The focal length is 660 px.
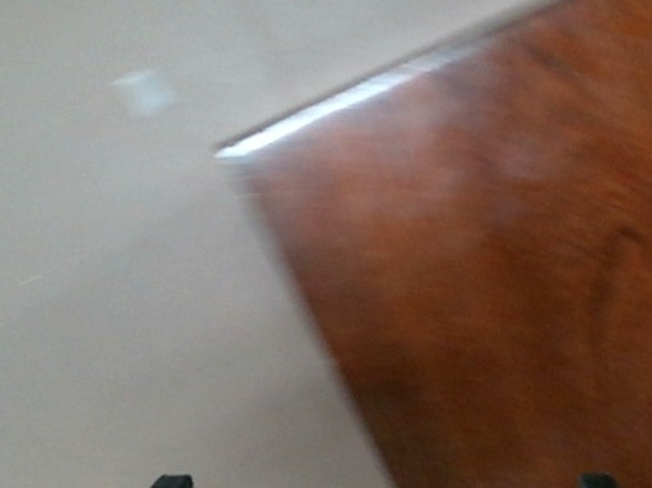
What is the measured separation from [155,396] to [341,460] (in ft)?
0.52

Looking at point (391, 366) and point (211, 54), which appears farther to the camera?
point (211, 54)

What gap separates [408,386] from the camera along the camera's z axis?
1.030 feet

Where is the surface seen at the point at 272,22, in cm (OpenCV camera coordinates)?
(-3.8, -16.3, 50.1)

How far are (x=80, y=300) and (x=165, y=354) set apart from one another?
0.08m

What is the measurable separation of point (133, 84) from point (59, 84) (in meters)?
0.05

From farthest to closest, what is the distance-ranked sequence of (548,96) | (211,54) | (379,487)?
(379,487) → (211,54) → (548,96)

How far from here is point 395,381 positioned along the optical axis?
31.4cm

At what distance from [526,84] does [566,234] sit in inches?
2.91

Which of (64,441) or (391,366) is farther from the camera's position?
(64,441)

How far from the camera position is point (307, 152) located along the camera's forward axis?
0.995 feet

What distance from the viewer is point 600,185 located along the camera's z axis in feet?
1.00

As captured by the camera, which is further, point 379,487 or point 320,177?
point 379,487

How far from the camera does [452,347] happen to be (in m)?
0.31

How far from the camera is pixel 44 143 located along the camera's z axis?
0.51 metres

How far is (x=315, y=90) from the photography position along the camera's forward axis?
0.51 meters

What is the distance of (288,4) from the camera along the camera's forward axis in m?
0.50

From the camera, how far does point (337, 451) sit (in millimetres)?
534

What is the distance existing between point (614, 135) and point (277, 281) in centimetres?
29.1

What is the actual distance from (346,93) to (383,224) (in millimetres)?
62

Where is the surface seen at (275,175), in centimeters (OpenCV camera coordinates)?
(-2.2, -3.1, 30.4)

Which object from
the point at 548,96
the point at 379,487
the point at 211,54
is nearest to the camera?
the point at 548,96

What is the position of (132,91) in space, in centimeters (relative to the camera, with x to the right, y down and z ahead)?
(-14.1, -11.1, 50.6)
